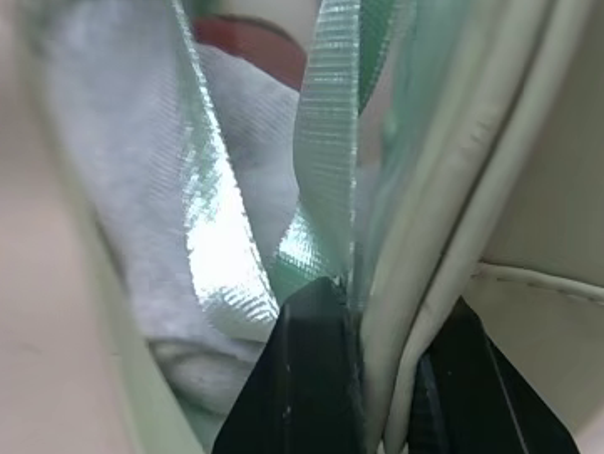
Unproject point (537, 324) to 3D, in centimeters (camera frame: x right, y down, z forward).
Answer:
(3.7, 1.5, 10.3)

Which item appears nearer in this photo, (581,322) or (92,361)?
(581,322)

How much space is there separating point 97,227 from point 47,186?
0.040 meters

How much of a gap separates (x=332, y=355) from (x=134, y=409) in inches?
3.82

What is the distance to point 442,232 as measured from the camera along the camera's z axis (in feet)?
0.211

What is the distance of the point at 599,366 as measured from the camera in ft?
0.371

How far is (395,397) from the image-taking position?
71 mm

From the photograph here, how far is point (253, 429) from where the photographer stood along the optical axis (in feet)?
0.207

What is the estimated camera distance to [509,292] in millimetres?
96

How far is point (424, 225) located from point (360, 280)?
1.4cm

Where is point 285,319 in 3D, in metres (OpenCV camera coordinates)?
(-0.002, 0.010, 0.073)

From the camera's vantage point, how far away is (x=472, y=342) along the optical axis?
0.070 m

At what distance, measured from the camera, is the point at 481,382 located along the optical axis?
66 mm

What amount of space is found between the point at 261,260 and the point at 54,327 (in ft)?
0.283

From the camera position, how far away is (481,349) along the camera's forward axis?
7.0 centimetres

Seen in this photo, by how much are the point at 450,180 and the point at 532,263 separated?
0.036 meters

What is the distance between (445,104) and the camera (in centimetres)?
6.3

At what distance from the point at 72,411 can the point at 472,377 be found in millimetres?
117

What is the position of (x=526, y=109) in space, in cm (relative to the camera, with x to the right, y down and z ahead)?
(2.1, -1.1, 6.1)
